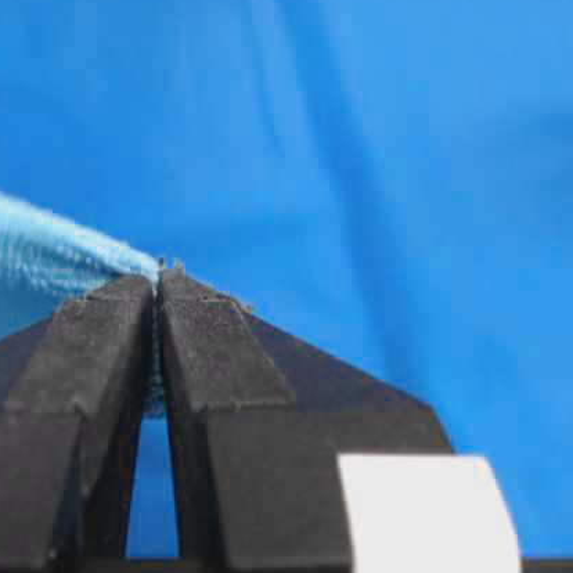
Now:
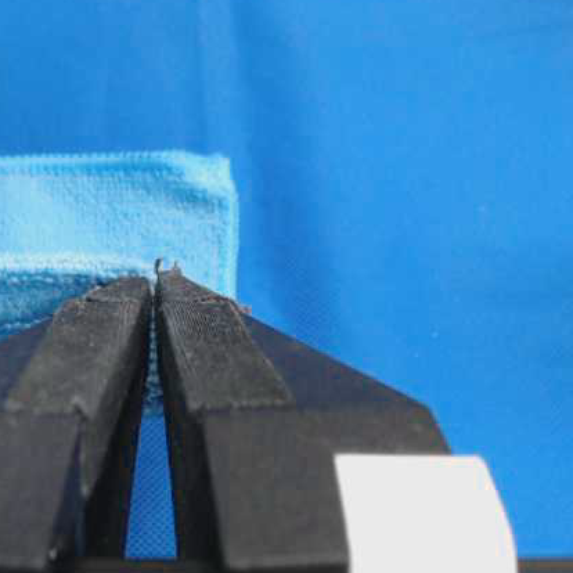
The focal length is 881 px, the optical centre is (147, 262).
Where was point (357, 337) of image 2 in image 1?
[377, 213]
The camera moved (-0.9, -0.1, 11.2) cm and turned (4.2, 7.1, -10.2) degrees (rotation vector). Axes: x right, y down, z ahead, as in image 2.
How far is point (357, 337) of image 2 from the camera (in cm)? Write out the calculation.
Same point in image 1: (377, 213)
Lens distortion: small
Without the rotation = (377, 213) rotated by (-4.2, -7.1, 10.2) degrees = (263, 309)
Disparity in x = 263 - 357 = -94 px
Pixels from centre = 263 - 147 = 116 px
Depth = (focal length * move right - pixels from centre * move ahead) / disparity = (881 * (-0.9) - 116 * 11.2) / (-94) = (-792.9 - 1299.2) / (-94) = -2092.1 / (-94) = 22.3 cm
